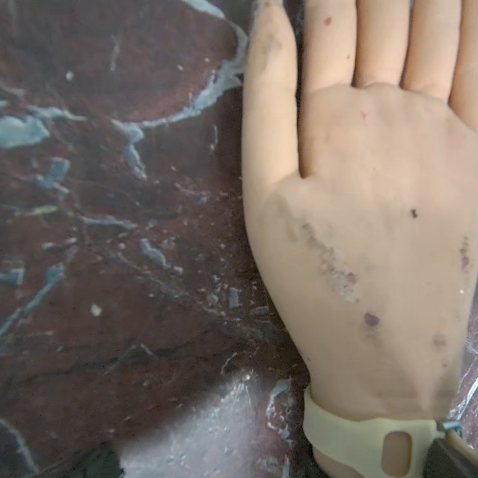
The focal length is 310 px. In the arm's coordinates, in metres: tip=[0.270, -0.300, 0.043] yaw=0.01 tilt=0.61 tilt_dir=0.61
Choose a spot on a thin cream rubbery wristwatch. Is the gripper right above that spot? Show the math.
Thin cream rubbery wristwatch: at (352, 433)
Where the gripper would land: (232, 408)
Gap right in the picture ≈ 0.028 m
Gap up in the picture ≈ 0.001 m
Picture right, in the arm's axes = (cos(yaw), sin(yaw)) = (cos(0.01), sin(0.01)) = (1.000, 0.010)
Picture up, in the arm's axes = (-sin(yaw), cos(yaw)) = (-0.010, 1.000)
Move = gap right × picture right + gap up × picture up = 0.028 × (1.000, 0.010) + 0.001 × (-0.010, 1.000) = (0.028, 0.001) m
Target = tip + move = (0.270, -0.300) + (0.028, 0.001) = (0.298, -0.299) m
Length of the move = √(0.028² + 0.001²) = 0.028 m
Lined up (within 0.02 m)? 0.028 ≥ 0.02, so no
